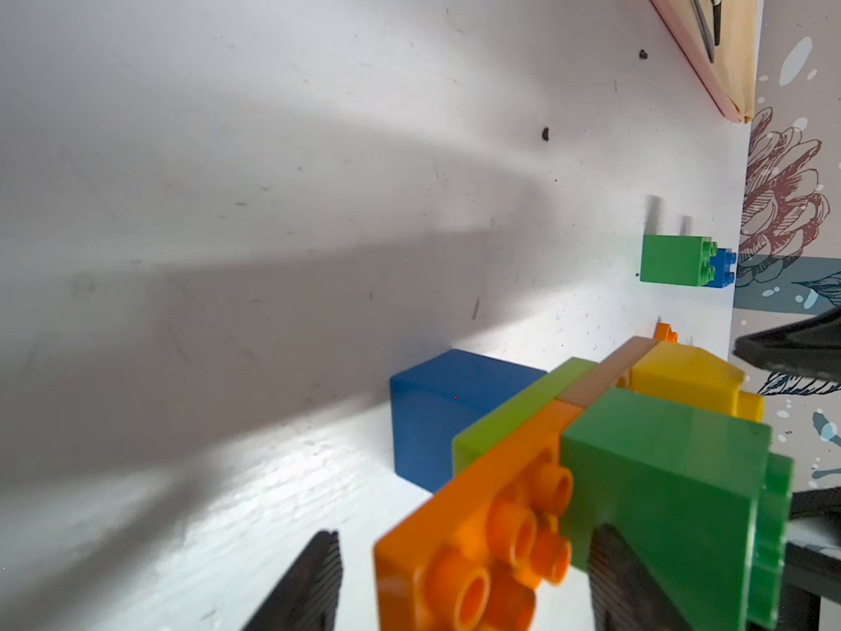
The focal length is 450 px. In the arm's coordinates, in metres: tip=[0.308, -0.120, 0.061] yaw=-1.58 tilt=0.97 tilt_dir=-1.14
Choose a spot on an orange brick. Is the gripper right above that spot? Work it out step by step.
Orange brick: at (468, 565)
Going straight down, the gripper lands at: (461, 546)
Gap right in the picture: about -0.014 m
Gap up in the picture: about 0.010 m (measured parallel to the ground, though from here the point appears below the landing spot)
Picture right, in the arm's axes = (cos(yaw), sin(yaw)) = (cos(-1.58), sin(-1.58)) = (-0.009, -1.000)
Picture up, in the arm's axes = (-sin(yaw), cos(yaw)) = (1.000, -0.009)
Move = gap right * picture right + gap up * picture up = -0.014 * (-0.009, -1.000) + 0.010 * (1.000, -0.009) = (0.010, 0.014) m
Target = tip + move = (0.308, -0.120) + (0.010, 0.014) = (0.318, -0.106) m
Distance to move = sqrt(0.010^2 + 0.014^2) = 0.017 m
Lined up (within 0.02 m)? 0.017 < 0.02, so yes
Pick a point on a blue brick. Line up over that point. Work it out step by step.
Blue brick: at (446, 414)
Going straight down, the gripper lands at: (461, 546)
Gap right in the picture: about 0.028 m (measured parallel to the ground, though from here the point appears left of the landing spot)
Gap up in the picture: about 0.013 m
Picture right, in the arm's axes = (cos(yaw), sin(yaw)) = (cos(-1.58), sin(-1.58)) = (-0.009, -1.000)
Picture up, in the arm's axes = (-sin(yaw), cos(yaw)) = (1.000, -0.009)
Move = gap right * picture right + gap up * picture up = 0.028 * (-0.009, -1.000) + 0.013 * (1.000, -0.009) = (0.013, -0.028) m
Target = tip + move = (0.308, -0.120) + (0.013, -0.028) = (0.321, -0.148) m
Distance to move = sqrt(0.013^2 + (-0.028)^2) = 0.031 m
Already lined up (within 0.02 m)? 0.031 >= 0.02, so no
